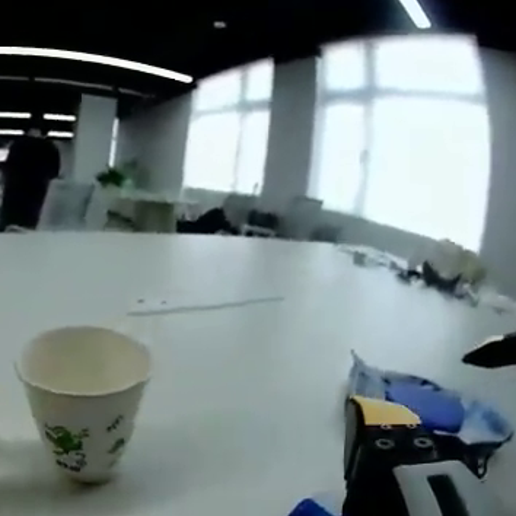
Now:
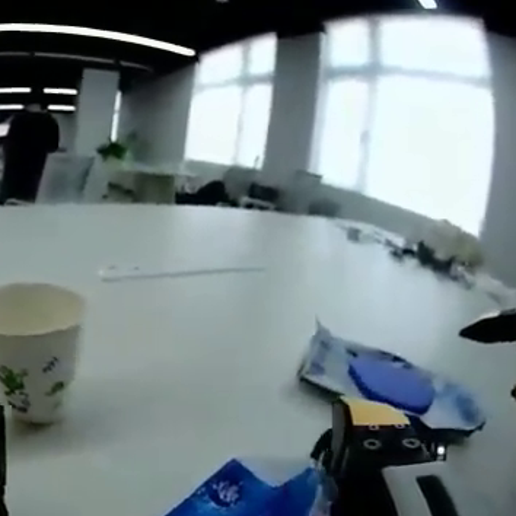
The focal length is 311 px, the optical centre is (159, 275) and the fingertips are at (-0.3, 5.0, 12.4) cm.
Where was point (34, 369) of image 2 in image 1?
[97, 429]
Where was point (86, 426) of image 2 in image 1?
[142, 481]
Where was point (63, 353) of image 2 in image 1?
[128, 409]
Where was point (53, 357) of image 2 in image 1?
[118, 415]
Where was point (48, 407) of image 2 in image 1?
[104, 465]
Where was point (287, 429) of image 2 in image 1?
[333, 461]
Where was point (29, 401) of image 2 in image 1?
[85, 461]
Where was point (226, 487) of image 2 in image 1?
out of view
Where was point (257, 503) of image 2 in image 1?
out of view
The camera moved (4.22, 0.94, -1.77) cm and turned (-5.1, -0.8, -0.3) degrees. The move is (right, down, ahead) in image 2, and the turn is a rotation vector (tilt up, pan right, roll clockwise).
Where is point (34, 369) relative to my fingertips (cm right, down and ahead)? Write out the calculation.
In image 1: (97, 429)
Lens distortion: too large to triangulate
Depth: about 16.2 cm
Right of the camera: about -7.2 cm
Down from the camera: about 5.4 cm
Offset = (right, down, depth) - fingertips = (-7.2, 5.4, 16.2) - (-0.3, 5.0, 12.4) = (-6.9, 0.4, 3.8) cm
Between the fingers? no
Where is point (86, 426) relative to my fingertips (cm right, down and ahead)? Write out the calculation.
In image 1: (142, 481)
Lens distortion: too large to triangulate
Depth: about 19.3 cm
Right of the camera: about -5.0 cm
Down from the camera: about 10.5 cm
Offset = (right, down, depth) - fingertips = (-5.0, 10.5, 19.3) - (-0.3, 5.0, 12.4) = (-4.7, 5.5, 6.9) cm
Between the fingers? no
